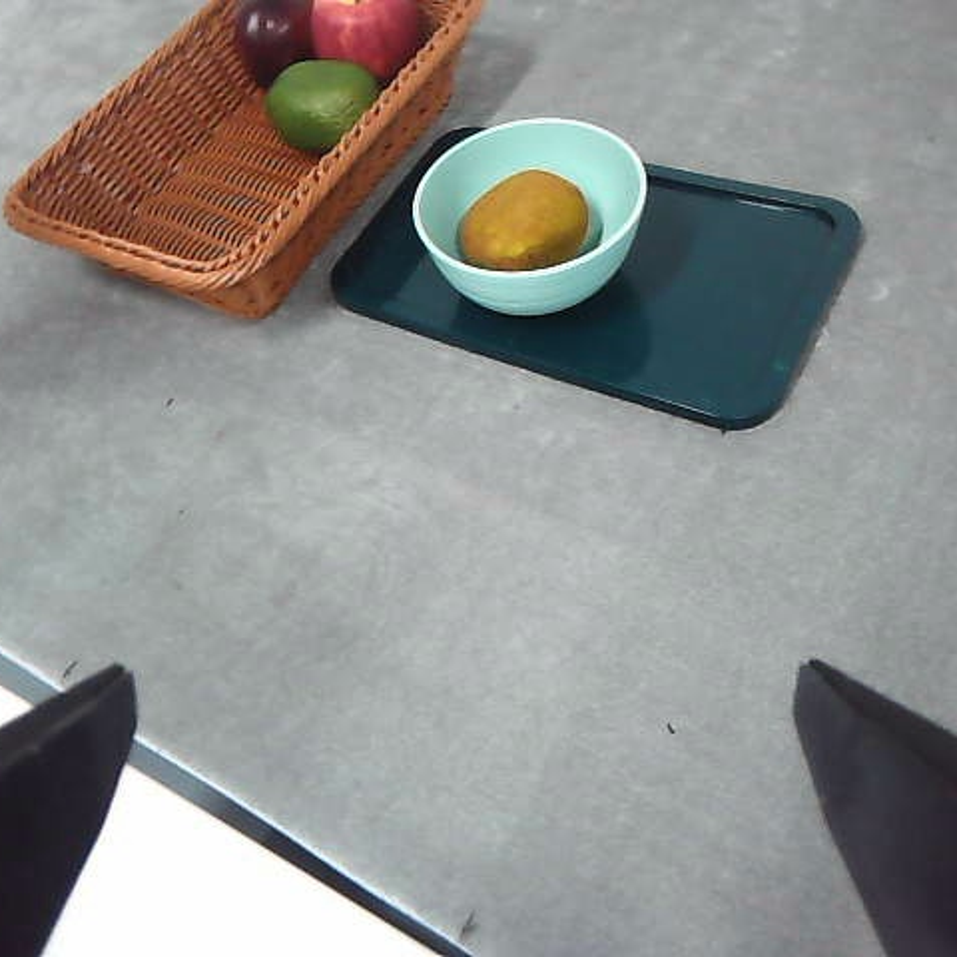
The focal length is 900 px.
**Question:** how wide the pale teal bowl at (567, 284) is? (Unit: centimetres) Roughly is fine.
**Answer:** 12 centimetres

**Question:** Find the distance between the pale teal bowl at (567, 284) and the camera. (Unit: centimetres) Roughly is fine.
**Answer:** 45 centimetres

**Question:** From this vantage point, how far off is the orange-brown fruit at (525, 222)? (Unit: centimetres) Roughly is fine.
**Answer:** 46 centimetres

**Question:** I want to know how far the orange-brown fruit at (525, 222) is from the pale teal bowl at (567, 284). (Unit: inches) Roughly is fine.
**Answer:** 2 inches

